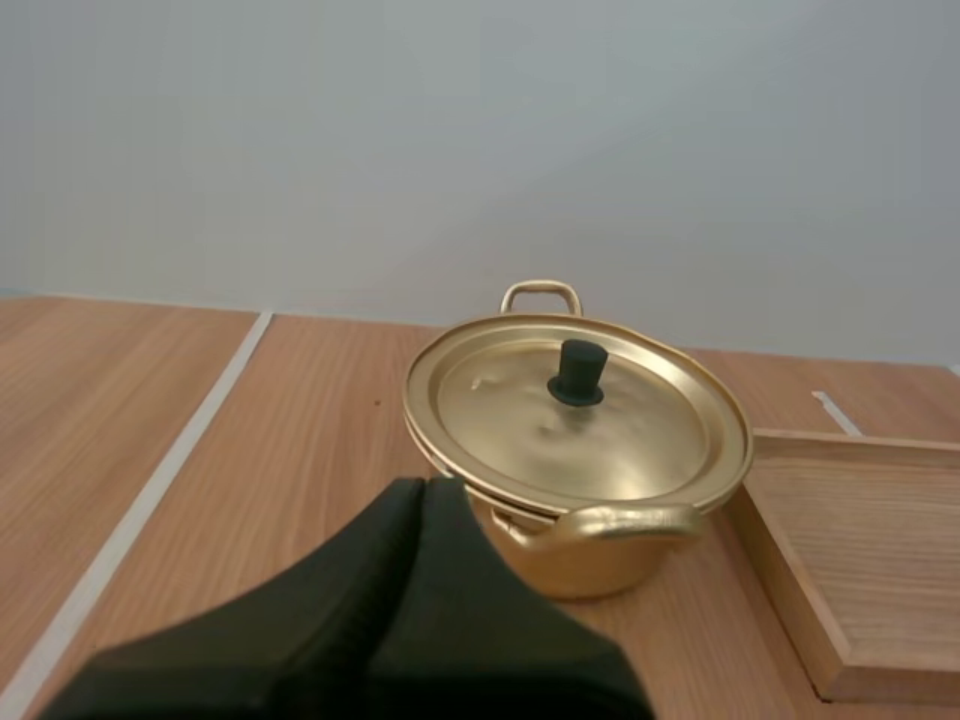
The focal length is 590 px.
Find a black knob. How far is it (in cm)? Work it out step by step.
Position in the image: (578, 371)
Edge pixels: (573, 405), (581, 339)
Span in pixels = sqrt((581 - 573)^2 + (405 - 339)^2) = 66 px
Physical span: about 3.2 cm
Depth = focal length * physical span / span in pixels = 590 * 3.2 / 66 = 28.6 cm
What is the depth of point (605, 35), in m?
0.383
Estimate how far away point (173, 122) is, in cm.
40.5
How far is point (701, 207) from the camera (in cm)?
44.6
